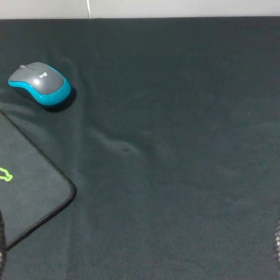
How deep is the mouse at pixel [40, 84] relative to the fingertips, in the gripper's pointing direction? about 14.1 inches
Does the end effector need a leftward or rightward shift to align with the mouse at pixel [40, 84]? left
